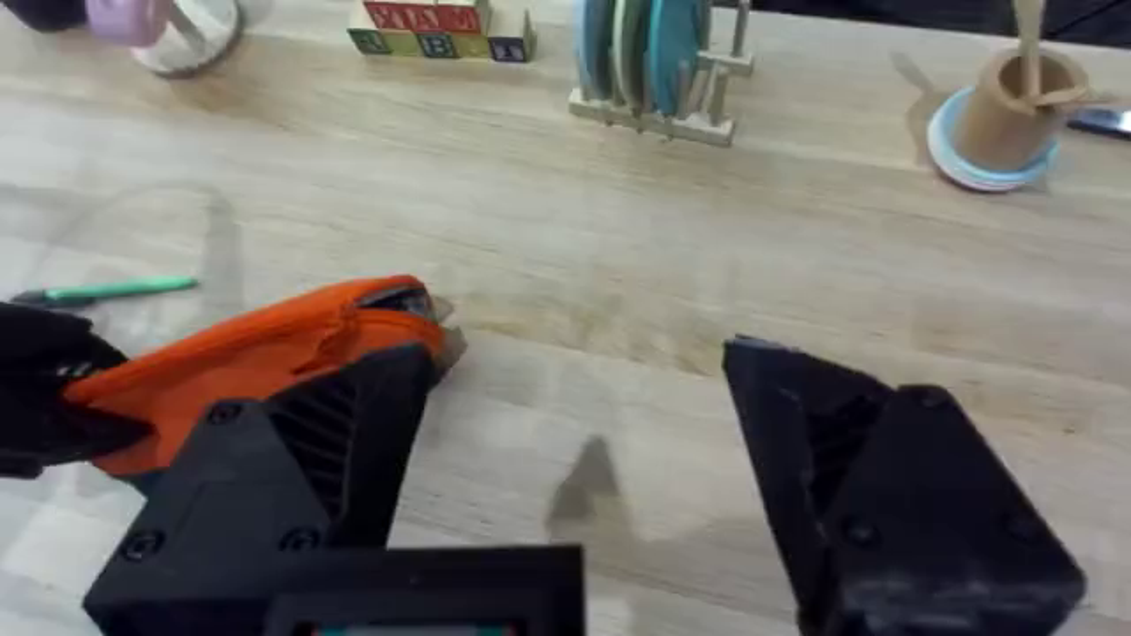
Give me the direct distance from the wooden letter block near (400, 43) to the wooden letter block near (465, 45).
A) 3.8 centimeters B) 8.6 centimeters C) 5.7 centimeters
C
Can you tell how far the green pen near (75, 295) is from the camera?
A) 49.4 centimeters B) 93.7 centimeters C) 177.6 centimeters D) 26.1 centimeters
A
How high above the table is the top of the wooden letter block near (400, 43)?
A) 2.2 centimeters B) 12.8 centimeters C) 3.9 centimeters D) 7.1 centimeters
A
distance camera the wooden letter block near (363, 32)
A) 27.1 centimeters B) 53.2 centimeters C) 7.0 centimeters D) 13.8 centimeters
B
